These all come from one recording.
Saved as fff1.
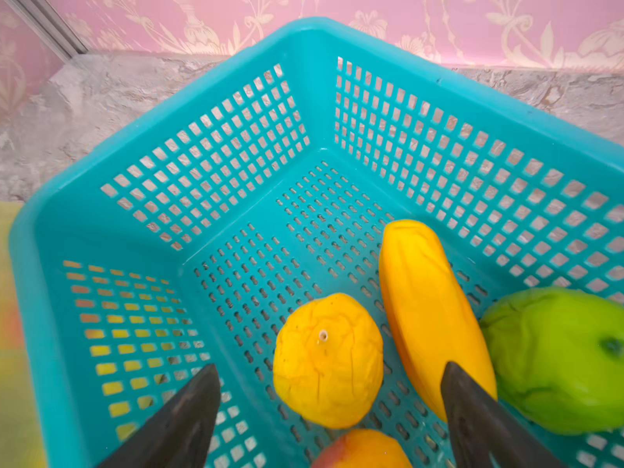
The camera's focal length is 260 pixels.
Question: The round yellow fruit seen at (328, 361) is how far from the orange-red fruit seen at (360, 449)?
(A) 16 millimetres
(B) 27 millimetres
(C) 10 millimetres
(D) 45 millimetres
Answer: (D) 45 millimetres

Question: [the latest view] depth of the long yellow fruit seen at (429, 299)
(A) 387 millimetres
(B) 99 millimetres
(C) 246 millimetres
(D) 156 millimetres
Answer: (D) 156 millimetres

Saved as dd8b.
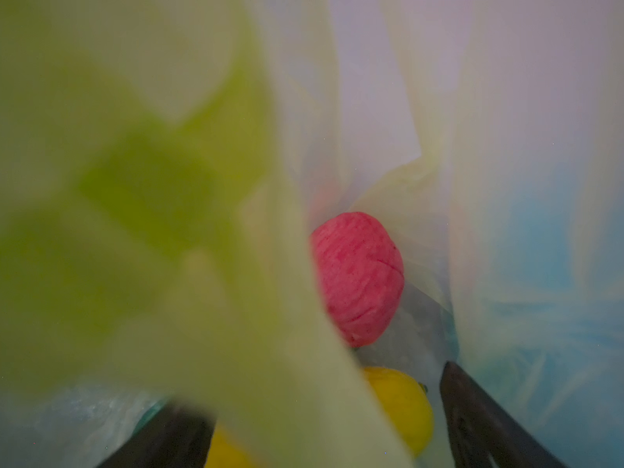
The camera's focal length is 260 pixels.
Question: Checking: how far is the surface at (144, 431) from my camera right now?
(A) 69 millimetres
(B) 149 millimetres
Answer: (A) 69 millimetres

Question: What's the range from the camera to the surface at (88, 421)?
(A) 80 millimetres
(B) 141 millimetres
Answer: (B) 141 millimetres

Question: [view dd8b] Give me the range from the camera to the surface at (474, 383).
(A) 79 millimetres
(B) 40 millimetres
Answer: (A) 79 millimetres

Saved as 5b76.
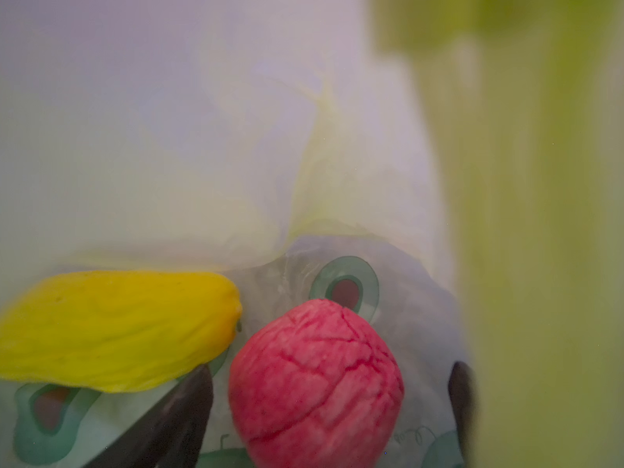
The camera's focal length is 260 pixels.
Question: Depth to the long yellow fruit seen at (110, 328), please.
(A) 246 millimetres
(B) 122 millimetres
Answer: (B) 122 millimetres

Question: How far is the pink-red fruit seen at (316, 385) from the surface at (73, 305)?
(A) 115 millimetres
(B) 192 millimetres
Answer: (A) 115 millimetres

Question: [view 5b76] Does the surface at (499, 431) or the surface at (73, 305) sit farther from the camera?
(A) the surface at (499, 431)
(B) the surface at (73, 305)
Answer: (B) the surface at (73, 305)

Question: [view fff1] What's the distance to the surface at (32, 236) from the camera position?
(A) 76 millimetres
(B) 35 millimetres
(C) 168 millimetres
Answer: (C) 168 millimetres

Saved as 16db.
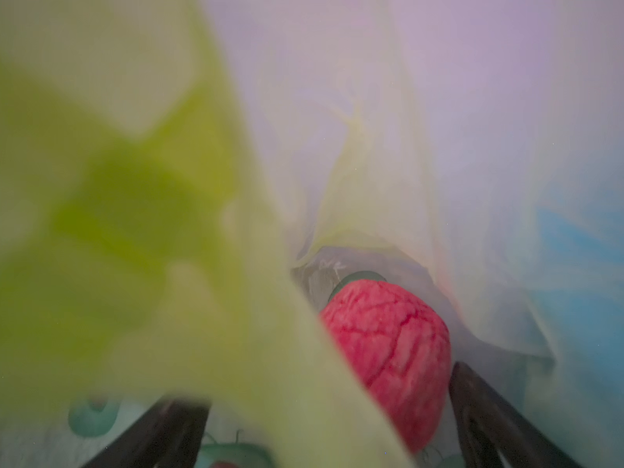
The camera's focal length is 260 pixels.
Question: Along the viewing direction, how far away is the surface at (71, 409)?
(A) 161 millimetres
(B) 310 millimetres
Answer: (A) 161 millimetres

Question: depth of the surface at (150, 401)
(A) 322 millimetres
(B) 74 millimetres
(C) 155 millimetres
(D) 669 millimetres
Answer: (C) 155 millimetres

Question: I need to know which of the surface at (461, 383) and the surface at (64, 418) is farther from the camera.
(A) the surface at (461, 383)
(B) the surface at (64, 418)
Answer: (B) the surface at (64, 418)

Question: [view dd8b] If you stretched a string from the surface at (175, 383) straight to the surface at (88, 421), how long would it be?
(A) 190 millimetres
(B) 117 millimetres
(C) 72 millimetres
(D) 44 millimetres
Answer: (D) 44 millimetres

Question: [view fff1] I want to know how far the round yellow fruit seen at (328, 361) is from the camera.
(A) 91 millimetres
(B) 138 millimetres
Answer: (B) 138 millimetres

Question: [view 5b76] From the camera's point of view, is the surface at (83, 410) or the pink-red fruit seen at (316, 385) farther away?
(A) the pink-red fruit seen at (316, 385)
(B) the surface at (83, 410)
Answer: (B) the surface at (83, 410)

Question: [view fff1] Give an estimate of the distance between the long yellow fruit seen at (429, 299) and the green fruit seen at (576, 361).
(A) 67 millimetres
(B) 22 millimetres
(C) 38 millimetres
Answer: (A) 67 millimetres

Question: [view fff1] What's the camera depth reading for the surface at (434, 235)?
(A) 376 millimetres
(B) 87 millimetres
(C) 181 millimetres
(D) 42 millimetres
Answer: (C) 181 millimetres

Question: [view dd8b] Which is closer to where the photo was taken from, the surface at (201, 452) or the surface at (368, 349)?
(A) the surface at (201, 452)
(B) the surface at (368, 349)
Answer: (A) the surface at (201, 452)

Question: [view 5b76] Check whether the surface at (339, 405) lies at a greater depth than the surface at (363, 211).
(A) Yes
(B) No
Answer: (B) No

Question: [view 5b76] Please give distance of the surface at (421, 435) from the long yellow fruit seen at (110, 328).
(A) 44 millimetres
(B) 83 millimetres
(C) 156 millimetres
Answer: (C) 156 millimetres

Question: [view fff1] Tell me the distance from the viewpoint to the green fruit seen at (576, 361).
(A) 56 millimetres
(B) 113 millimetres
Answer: (B) 113 millimetres

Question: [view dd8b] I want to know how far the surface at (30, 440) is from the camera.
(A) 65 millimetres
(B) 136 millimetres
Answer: (B) 136 millimetres

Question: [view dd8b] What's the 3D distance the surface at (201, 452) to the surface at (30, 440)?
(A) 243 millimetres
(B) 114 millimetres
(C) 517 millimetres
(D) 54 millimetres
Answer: (B) 114 millimetres

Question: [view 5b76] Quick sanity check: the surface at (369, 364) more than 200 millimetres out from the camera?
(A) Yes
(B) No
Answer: (B) No

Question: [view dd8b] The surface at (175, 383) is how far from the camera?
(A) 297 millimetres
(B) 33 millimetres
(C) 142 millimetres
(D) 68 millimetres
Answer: (C) 142 millimetres

